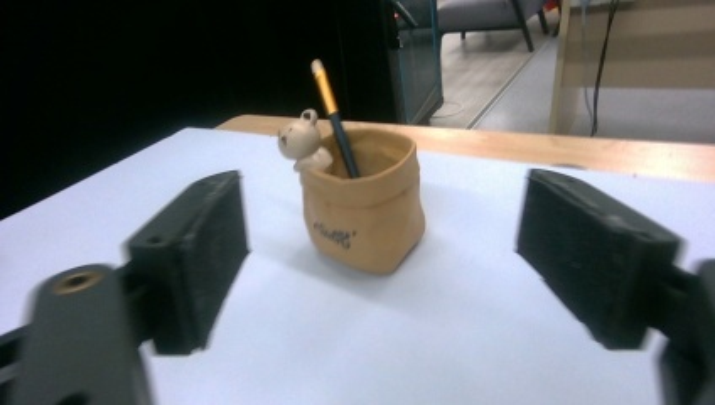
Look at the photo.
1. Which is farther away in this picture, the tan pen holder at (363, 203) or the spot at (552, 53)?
The spot at (552, 53)
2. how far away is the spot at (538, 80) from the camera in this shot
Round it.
238 cm
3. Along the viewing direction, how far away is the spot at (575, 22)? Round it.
121 cm
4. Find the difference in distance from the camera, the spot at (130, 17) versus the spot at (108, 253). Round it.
75 cm
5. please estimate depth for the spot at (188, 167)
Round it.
46 cm
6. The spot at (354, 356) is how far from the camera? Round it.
20 cm
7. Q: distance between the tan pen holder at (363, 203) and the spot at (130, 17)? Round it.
123 cm
